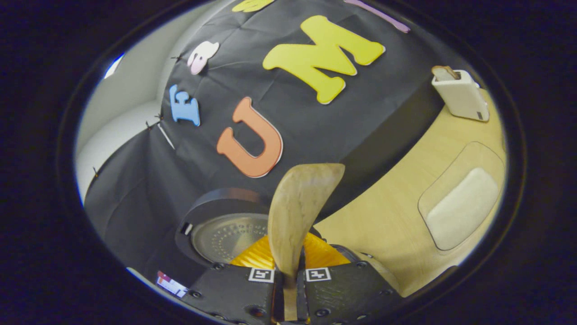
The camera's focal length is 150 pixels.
Input: how much further is the surface at <170, 208> than the wooden spoon at <298, 212> from the cam
Measure in millimetres. No need to be exact. Just the number.
Output: 497
Input: Depth comparison between the surface at <373, 178> and the surface at <171, 109>: which is farther?
Output: surface at <171, 109>
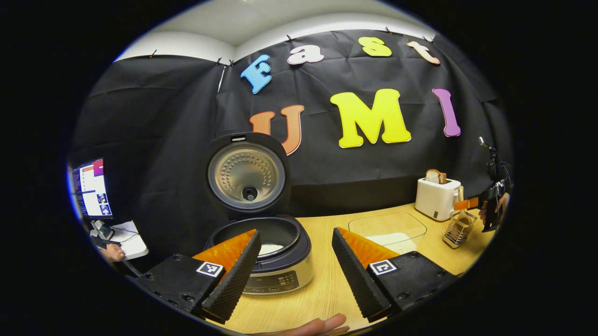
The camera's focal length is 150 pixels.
Input: how much further is the surface at <231, 105> than the rice cooker at <281, 275> from the cam
Measure in millimetres. No need to be exact. Just the number.
Output: 600
Input: Depth comparison between the surface at <223, 82> and the surface at <340, 123>: which is farther?
Output: surface at <223, 82>
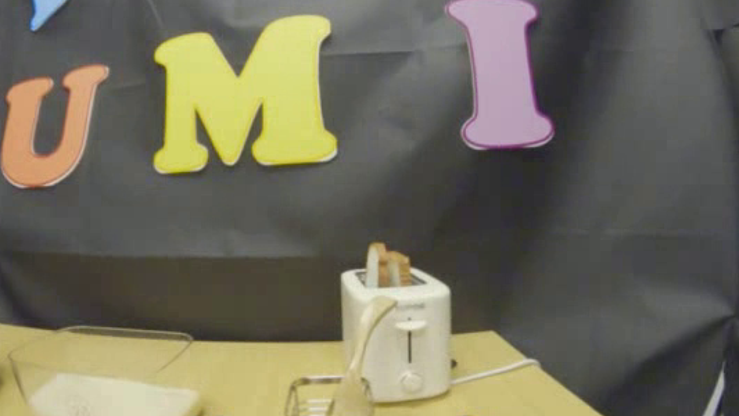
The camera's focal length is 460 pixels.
Input: how much further is the surface at <189, 78> than the white toaster at <397, 329> from the cam
Measure in millimetres. No need to be exact. Just the number.
Output: 287
Input: Depth comparison between the surface at <681, 257> and the surface at <548, 382>: which is farther?
Output: surface at <681, 257>
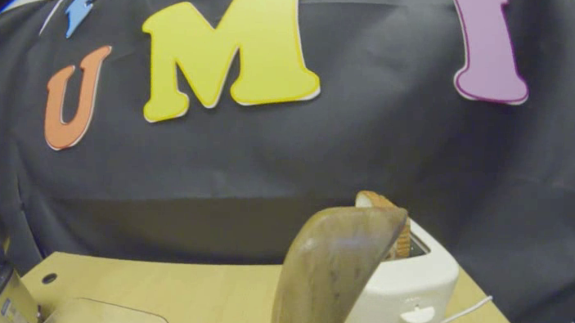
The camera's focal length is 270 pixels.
Input: Depth comparison between the surface at <281, 91> and the surface at <138, 136>: which is farther?
Output: surface at <138, 136>
